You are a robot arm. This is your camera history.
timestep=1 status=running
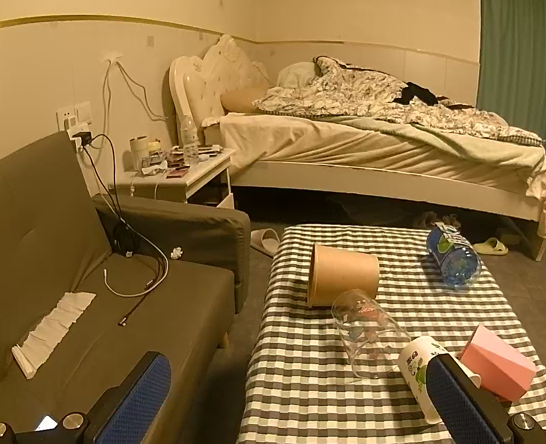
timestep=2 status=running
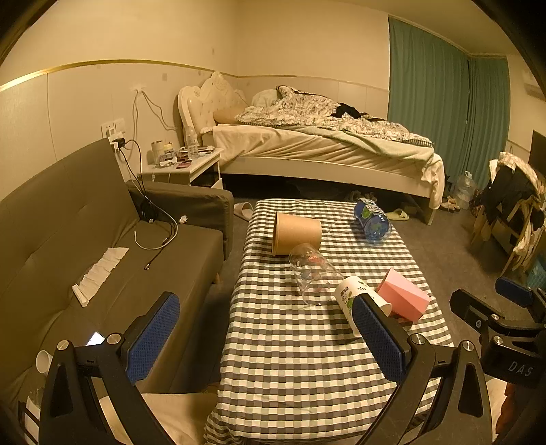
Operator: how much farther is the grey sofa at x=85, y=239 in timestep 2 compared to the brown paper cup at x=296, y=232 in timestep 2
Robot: 8.9 inches.
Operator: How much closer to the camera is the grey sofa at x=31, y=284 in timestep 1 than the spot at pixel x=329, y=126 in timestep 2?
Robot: 27.0 inches.
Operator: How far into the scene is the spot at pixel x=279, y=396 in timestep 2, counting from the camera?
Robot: 8.3 inches.
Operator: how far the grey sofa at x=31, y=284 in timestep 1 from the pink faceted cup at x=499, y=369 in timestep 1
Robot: 39.4 inches.
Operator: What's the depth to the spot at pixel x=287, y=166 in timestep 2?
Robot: 56.9 inches.
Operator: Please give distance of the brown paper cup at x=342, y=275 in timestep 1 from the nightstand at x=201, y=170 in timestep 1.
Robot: 36.7 inches.
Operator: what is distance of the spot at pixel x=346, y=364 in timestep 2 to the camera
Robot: 9.5 inches.
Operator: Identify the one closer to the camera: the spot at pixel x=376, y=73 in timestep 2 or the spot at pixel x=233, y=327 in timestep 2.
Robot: The spot at pixel x=233, y=327 in timestep 2.
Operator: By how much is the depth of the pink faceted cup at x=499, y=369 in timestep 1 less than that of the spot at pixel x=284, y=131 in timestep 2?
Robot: 44.2 inches.
